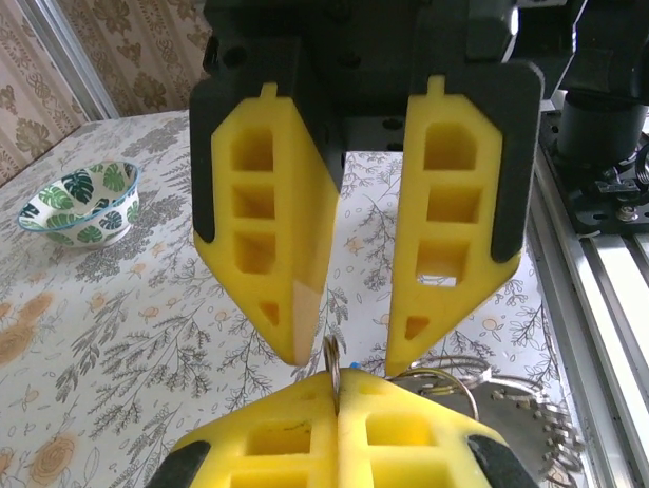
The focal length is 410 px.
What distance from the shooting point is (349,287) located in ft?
1.069

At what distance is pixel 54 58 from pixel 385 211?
0.694 meters

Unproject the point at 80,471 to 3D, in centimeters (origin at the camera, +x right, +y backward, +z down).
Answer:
(-15.2, -25.6, 14.2)

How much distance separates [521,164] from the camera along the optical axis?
81 millimetres

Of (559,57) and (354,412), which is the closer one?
(354,412)

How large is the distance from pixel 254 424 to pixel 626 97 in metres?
0.358

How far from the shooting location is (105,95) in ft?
2.585

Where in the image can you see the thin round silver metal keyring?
[332, 355]

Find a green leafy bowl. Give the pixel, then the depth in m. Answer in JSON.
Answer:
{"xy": [82, 204], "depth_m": 0.472}

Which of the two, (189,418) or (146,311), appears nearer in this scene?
(189,418)

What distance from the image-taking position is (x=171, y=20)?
26.37 inches

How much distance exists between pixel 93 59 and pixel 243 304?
2.760ft

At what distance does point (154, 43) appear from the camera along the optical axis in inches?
27.77

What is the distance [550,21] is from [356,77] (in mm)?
51

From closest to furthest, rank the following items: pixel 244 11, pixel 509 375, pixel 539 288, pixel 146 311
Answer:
pixel 244 11
pixel 509 375
pixel 539 288
pixel 146 311

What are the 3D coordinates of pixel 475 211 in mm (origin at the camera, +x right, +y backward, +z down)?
(32, -87, -7)

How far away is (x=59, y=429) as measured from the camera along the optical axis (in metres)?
0.282

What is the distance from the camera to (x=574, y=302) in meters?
0.277

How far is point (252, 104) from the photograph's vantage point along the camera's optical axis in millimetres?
94
